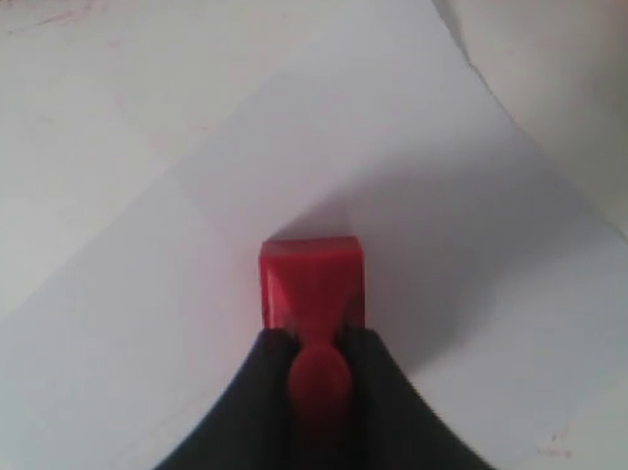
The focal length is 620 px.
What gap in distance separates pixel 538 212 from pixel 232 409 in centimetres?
7.7

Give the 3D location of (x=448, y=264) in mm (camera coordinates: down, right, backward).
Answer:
(6, 28, -132)

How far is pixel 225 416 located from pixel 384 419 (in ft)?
0.070

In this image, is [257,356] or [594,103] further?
[594,103]

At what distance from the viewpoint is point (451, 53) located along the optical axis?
0.403ft

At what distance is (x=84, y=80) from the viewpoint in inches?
4.81

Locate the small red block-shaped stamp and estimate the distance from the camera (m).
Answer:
[310, 287], 0.115 m

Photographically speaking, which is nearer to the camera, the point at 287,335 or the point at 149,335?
the point at 287,335

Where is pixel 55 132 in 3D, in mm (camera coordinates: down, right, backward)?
(-20, -52, -124)

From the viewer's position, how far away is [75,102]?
0.123 meters

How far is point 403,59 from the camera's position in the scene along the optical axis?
0.123 metres

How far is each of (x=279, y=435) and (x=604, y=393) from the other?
8.4 centimetres

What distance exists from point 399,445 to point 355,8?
0.082m

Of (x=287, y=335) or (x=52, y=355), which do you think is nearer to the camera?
(x=287, y=335)

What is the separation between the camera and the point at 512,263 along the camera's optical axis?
0.132 metres

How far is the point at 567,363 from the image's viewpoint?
136mm

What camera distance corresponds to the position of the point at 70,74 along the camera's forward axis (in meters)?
0.122

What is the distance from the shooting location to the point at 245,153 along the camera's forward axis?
0.126 m
